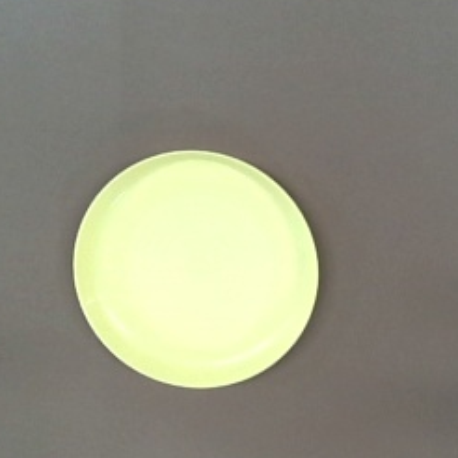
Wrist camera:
1. Hey, how wide's the yellow plate, in metres?
0.187 metres
